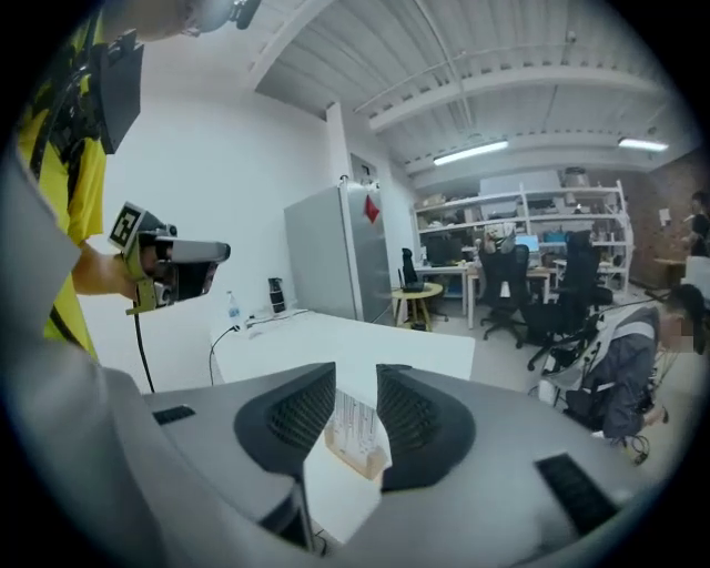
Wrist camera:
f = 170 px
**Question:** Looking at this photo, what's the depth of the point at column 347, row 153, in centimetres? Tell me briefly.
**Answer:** I'd say 146cm.

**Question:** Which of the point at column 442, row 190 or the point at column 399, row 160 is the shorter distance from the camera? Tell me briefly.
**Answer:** The point at column 399, row 160.

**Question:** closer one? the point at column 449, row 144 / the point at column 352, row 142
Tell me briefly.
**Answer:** The point at column 352, row 142, I think.

